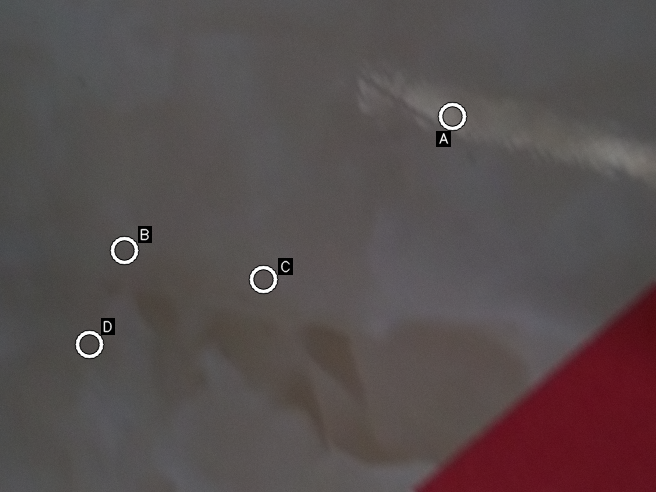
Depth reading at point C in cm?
15.9
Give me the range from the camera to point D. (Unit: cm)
18.0
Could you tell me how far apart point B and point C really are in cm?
3.0
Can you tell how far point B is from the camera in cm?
17.4
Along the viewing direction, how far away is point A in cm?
13.8
